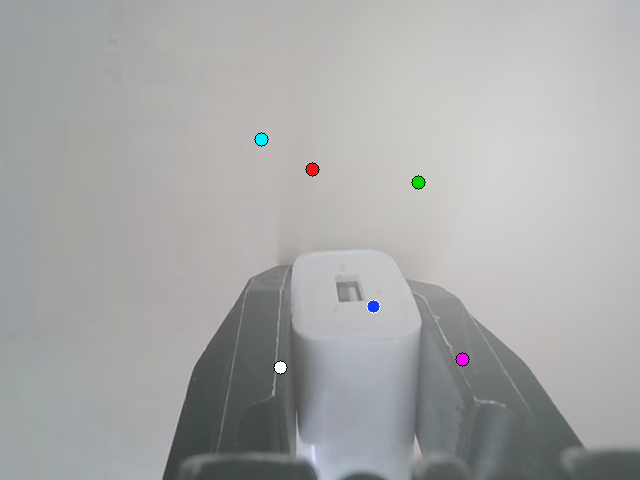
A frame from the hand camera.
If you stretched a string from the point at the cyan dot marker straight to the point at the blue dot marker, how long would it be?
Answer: A straight line from the point at the cyan dot marker to the point at the blue dot marker would be 1.8 inches long.
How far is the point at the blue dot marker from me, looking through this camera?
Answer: The point at the blue dot marker has a depth from the camera of 3.1 inches.
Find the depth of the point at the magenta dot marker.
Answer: The camera depth at the point at the magenta dot marker is 2.6 inches.
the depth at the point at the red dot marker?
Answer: Looking through the camera, the point at the red dot marker is about 4.0 inches away.
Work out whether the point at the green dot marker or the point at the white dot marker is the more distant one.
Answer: For the point at the green dot marker versus the point at the white dot marker, the deeper object is the point at the green dot marker.
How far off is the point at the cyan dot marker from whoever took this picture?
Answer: The photo places the point at the cyan dot marker at a depth of 3.9 inches.
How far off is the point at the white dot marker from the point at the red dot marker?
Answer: In the real scene, the point at the red dot marker and the point at the white dot marker are separated by 2.1 inches, point to point.
